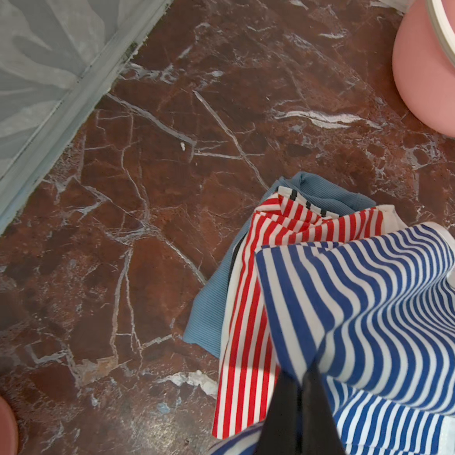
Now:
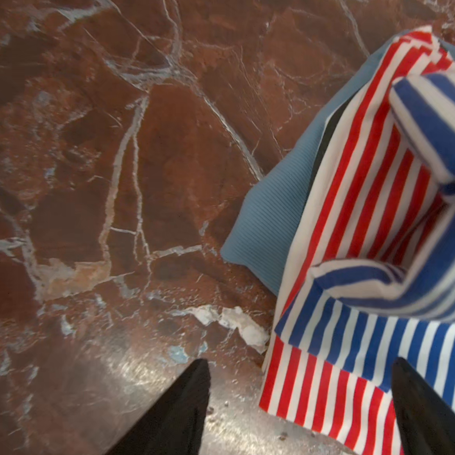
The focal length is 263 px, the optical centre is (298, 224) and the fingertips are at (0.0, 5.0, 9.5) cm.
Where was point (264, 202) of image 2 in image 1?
[205, 303]
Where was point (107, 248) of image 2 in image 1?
[115, 347]
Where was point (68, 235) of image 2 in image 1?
[91, 343]
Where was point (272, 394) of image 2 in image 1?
[218, 429]
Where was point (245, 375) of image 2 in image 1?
[207, 415]
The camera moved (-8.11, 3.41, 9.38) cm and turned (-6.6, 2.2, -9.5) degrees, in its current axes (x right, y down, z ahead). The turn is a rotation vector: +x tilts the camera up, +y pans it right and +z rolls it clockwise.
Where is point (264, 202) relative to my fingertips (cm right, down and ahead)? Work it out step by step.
Same point in image 1: (205, 303)
Lens distortion: small
Corrected for the turn = (205, 303) rotated by (6.6, -2.2, 9.5) degrees = (187, 255)
Disparity in x = 187 - 264 = -77 px
Pixels from centre = 187 - 298 = -111 px
Depth = (focal length · move right - pixels from centre · move ahead) / disparity = (263 · (-8.11) - (-111) · 9.38) / (-77) = (-2132.93 - (-1041.18)) / (-77) = -1091.75 / (-77) = 14.2 cm
Right of the camera = (x - centre x) · depth / focal length = (264 - 298) · 14.2 / 263 = -1.8 cm
Down from the camera = (y - centre y) · depth / focal length = (202 - 224) · 14.2 / 263 = -1.2 cm
Offset = (right, down, depth) - fingertips = (-1.8, -1.2, 14.2) - (0.0, 5.0, 9.5) = (-1.8, -6.2, 4.7) cm
If I closed now, would that point be between the fingertips? no
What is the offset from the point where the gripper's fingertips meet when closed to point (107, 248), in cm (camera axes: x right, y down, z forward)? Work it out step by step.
Same point in image 1: (115, 347)
Lens distortion: small, but non-square pixels can throw off triangulation
Estimated depth ≈ 14.1 cm
Right of the camera = (x - centre x) · depth / focal length = (107 - 298) · 14.1 / 263 = -10.2 cm
Down from the camera = (y - centre y) · depth / focal length = (248 - 224) · 14.1 / 263 = 1.3 cm
Offset = (right, down, depth) - fingertips = (-10.2, 1.3, 14.1) - (0.0, 5.0, 9.5) = (-10.2, -3.7, 4.6) cm
If I closed now, would that point be between the fingertips? no
